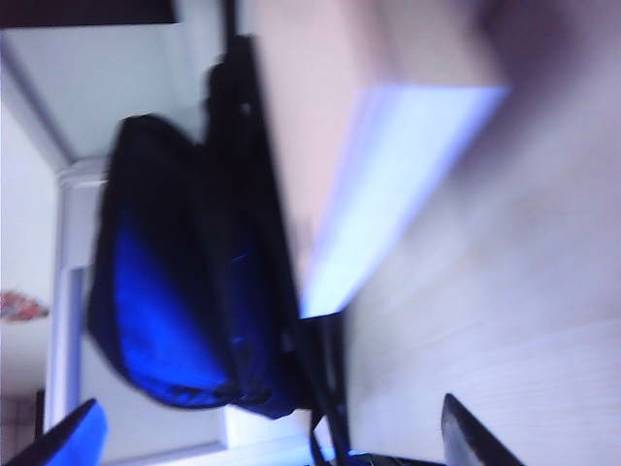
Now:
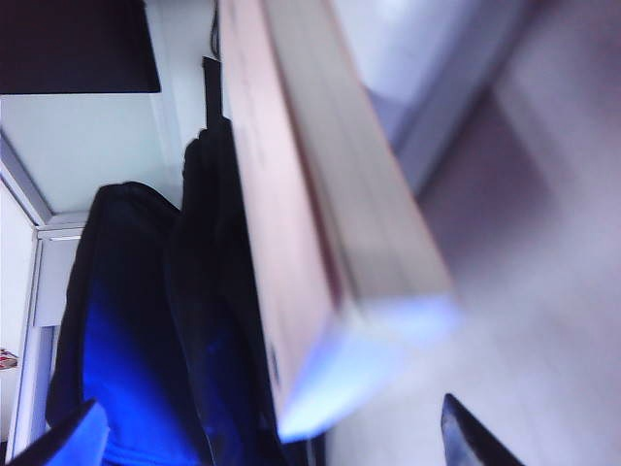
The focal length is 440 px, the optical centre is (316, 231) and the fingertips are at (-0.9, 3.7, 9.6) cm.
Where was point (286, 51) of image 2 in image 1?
out of view
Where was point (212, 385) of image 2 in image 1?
[237, 298]
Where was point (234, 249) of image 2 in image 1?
[256, 164]
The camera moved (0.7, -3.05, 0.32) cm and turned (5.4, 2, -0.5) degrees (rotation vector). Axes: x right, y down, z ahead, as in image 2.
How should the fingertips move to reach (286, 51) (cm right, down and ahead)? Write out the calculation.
Same point in image 1: out of view, so can't triangulate
Depth by eye ≈ 11.1 cm
Right of the camera = (x - centre x) * depth / focal length = (286 - 316) * 11.1 / 440 = -0.8 cm
Down from the camera = (y - centre y) * depth / focal length = (51 - 231) * 11.1 / 440 = -4.5 cm
From the fingertips = (right, down, depth) - fingertips = (-0.8, -4.5, 11.1) - (-0.9, 3.7, 9.6) = (0.1, -8.2, 1.5) cm
Between the fingers? no
